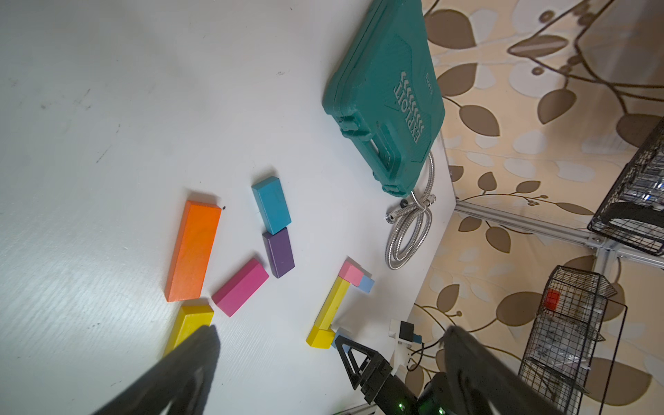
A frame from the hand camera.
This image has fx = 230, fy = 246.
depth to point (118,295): 19.7 cm.
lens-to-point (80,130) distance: 15.9 cm.
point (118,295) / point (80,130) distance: 12.6 cm.
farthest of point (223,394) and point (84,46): Point (223,394).
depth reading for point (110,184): 17.6 cm.
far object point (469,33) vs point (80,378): Point (469,33).
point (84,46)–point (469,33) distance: 51.9 cm.
